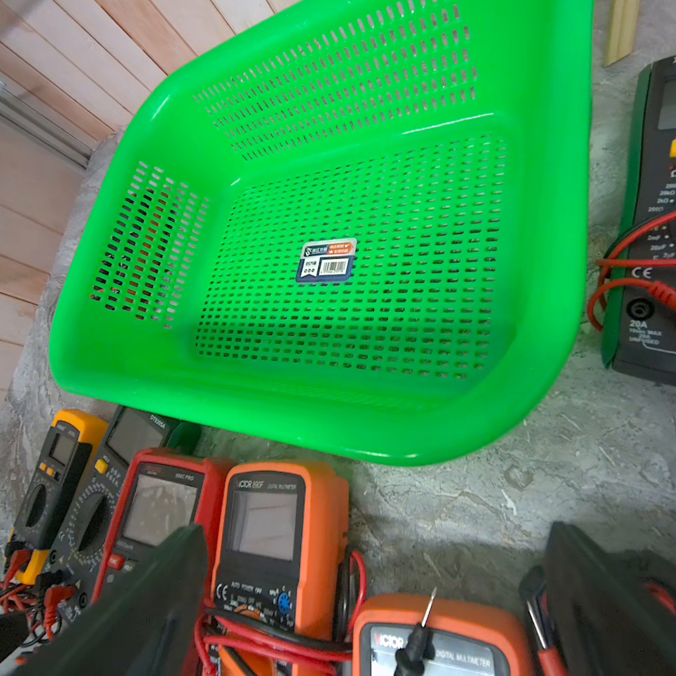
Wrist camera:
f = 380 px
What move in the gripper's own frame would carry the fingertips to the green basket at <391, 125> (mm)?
7 millimeters right, then 92 millimeters up, then 284 millimeters forward
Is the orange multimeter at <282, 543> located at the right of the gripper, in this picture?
nope
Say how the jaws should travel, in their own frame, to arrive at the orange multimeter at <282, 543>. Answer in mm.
54 millimeters left, then 100 millimeters down, then 74 millimeters forward
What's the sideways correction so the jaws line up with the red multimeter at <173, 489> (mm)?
137 millimeters left
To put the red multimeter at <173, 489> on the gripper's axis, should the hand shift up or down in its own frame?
down
